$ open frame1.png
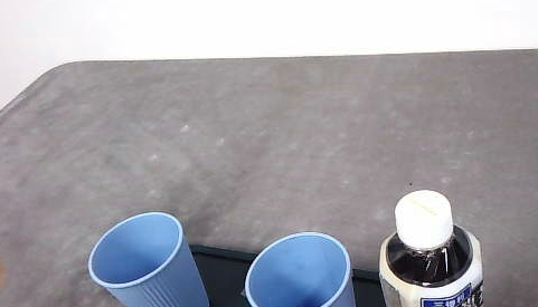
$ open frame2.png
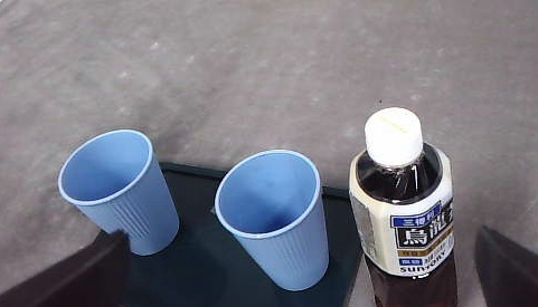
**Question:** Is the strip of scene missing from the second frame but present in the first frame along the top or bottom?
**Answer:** top

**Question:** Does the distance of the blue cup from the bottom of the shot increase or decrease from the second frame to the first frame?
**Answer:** decrease

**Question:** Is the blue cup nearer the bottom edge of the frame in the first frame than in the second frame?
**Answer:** yes

